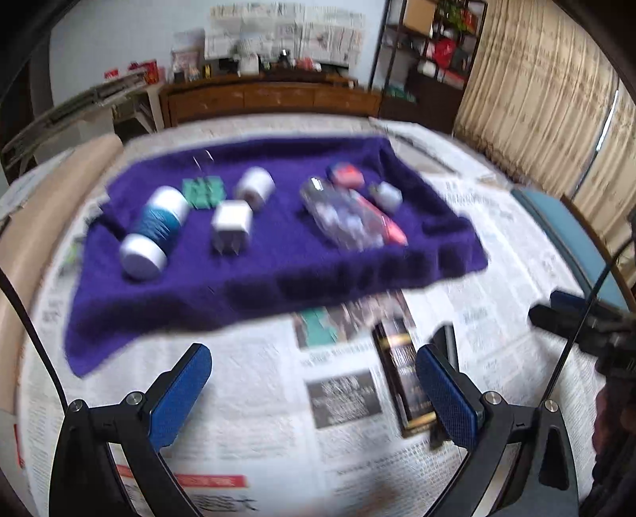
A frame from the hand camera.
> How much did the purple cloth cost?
I can't tell its price from the photo.
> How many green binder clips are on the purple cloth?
Just one
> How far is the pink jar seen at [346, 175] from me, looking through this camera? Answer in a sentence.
The depth of the pink jar seen at [346, 175] is 0.242 meters.
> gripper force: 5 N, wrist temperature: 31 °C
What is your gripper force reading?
5 N
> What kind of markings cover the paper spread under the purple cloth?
Printed newspaper text and pictures
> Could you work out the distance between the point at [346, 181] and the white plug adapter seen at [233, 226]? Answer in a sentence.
The distance of the point at [346, 181] from the white plug adapter seen at [233, 226] is about 0.136 meters.
